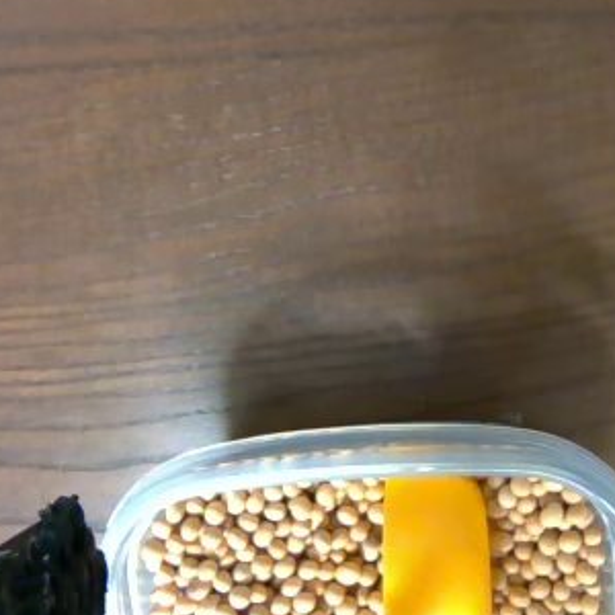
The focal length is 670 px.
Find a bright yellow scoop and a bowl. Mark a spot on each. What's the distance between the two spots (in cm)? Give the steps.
Bright yellow scoop: pixel (437, 529), depth ≈ 18.8 cm
Bowl: pixel (404, 449), depth ≈ 18.4 cm
Offset in the image plane ≈ 2.5 cm
Depth offset = 18.8 − 18.4 = 0.4 cm
Straight-line distance = √(offset in the image plane² + depth offset²) = √(2.5² + 0.4²) = 2.5 cm
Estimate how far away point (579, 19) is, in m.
0.231
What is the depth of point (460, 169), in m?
0.240
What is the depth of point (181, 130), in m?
0.239
